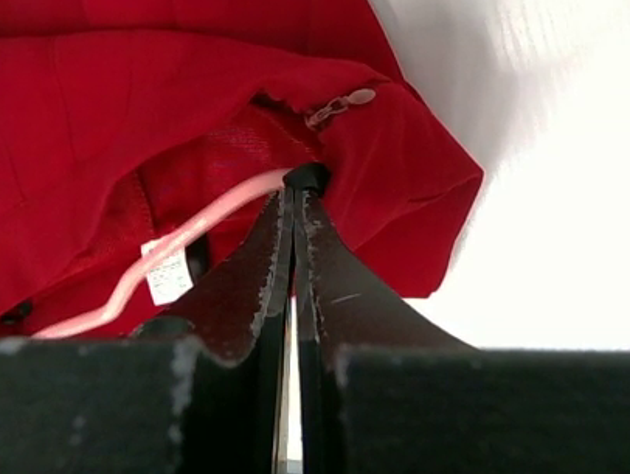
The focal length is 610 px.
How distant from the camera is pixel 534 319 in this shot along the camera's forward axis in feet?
0.80

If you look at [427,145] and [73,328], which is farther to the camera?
[73,328]

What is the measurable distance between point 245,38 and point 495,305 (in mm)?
154

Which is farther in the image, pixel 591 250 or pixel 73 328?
pixel 73 328

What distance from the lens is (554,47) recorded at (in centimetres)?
21.6

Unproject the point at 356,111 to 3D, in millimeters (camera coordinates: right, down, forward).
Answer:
(13, -42, 200)

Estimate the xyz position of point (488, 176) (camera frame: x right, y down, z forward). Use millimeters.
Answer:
(68, -24, 239)

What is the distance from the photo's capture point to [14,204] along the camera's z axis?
301 millimetres

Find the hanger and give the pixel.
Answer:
[197, 226]

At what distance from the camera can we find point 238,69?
0.23 m

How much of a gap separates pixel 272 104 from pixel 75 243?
0.13m

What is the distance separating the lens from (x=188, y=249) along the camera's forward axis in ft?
0.91

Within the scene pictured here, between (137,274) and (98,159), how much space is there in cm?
5.9

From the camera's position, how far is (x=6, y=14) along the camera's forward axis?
0.33 m

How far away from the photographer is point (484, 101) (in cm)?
23.2

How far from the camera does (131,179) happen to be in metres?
0.28

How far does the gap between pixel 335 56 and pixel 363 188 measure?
0.07 meters
